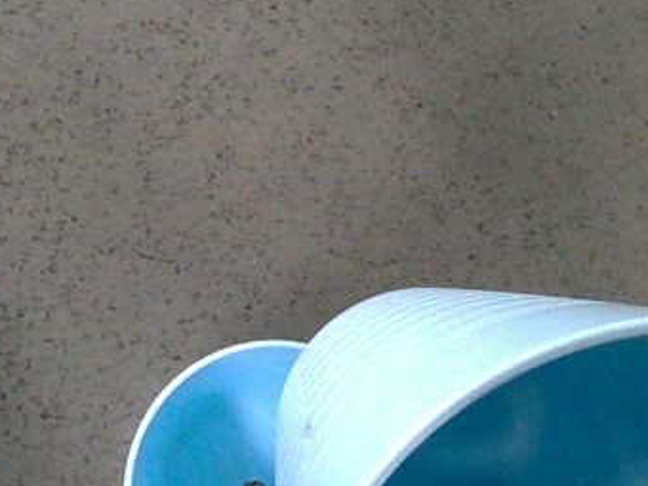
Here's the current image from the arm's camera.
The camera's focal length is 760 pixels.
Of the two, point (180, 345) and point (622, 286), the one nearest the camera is point (180, 345).
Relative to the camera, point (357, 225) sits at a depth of 11.4 in.
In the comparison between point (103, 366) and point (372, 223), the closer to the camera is point (103, 366).
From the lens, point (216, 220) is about 10.8 in away.
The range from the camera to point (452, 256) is 11.8 in.
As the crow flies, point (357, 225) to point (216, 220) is 2.1 in.
